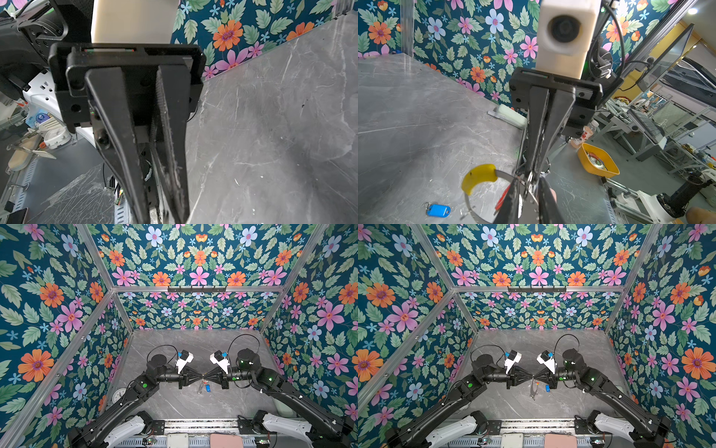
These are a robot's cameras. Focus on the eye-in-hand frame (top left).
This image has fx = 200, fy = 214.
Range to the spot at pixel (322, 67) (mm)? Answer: Roughly 585 millimeters
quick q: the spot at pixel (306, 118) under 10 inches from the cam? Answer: No
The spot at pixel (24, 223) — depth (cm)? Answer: Roughly 54.1 centimeters
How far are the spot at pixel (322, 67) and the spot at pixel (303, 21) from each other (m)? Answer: Roughly 0.259 meters
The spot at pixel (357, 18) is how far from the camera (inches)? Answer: Roughly 26.5 inches
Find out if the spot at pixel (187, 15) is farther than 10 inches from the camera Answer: Yes
